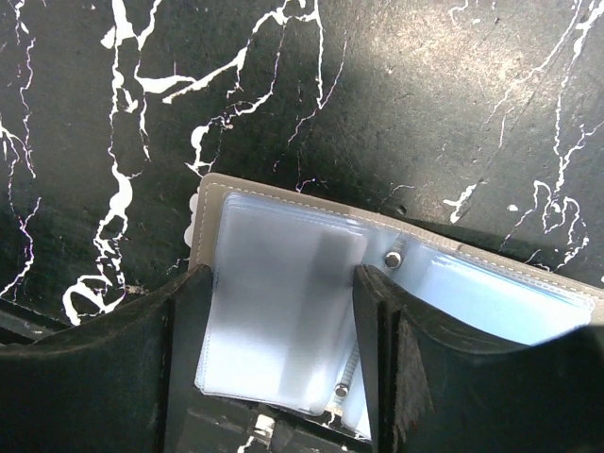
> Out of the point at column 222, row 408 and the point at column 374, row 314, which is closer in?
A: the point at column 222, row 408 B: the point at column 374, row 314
B: the point at column 374, row 314
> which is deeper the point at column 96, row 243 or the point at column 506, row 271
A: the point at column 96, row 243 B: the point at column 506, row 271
A: the point at column 96, row 243
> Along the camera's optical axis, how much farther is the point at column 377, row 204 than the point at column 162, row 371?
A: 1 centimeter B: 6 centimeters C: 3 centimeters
B: 6 centimeters
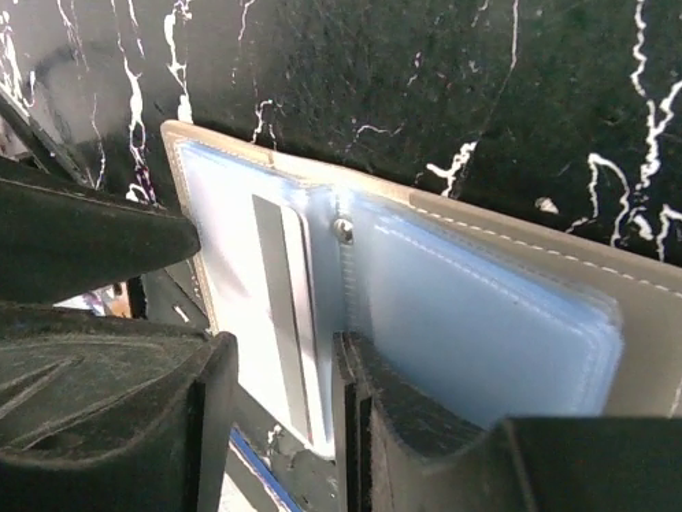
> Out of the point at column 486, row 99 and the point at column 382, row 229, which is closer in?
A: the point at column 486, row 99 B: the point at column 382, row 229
A: the point at column 486, row 99
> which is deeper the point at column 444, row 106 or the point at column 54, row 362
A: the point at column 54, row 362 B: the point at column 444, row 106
A: the point at column 54, row 362
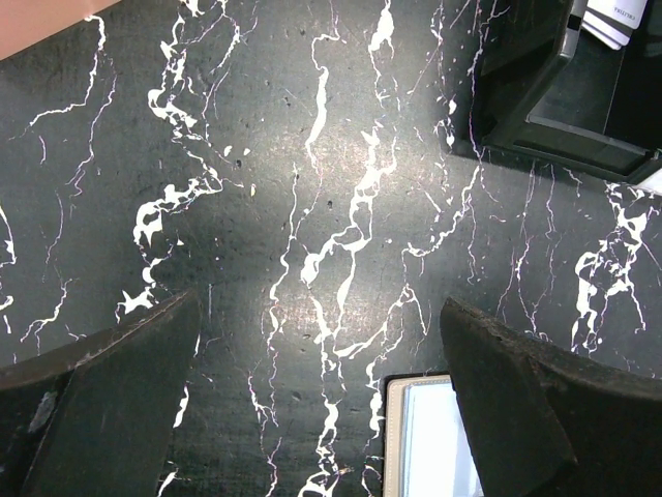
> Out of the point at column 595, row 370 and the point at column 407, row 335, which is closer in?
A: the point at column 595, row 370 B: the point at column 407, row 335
A: the point at column 595, row 370
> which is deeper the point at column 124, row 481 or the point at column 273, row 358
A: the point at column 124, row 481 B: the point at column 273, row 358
B: the point at column 273, row 358
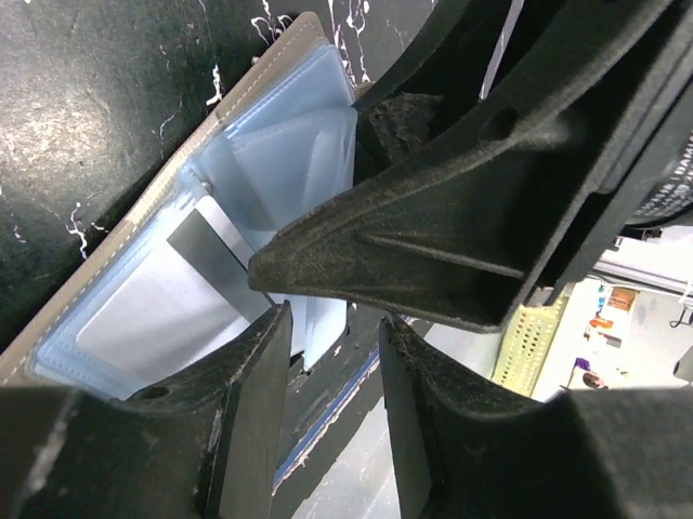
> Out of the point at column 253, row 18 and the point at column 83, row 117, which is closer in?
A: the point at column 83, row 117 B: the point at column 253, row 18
A: the point at column 83, row 117
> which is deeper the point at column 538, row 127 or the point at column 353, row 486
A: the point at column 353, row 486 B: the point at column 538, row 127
A: the point at column 353, row 486
